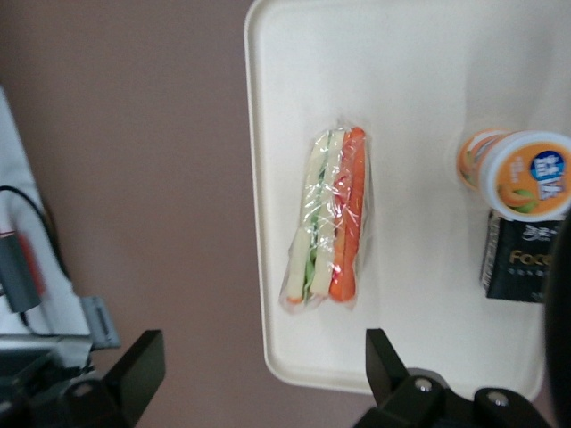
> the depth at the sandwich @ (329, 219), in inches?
10.0 in, roughly.
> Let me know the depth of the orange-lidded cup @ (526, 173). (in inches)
Depth: 7.8 in.
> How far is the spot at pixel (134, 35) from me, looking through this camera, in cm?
Close to 31.0 cm.
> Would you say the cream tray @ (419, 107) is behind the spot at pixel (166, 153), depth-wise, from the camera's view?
nope
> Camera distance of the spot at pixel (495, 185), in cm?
I'd estimate 20.5 cm.
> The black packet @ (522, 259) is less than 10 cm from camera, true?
nope
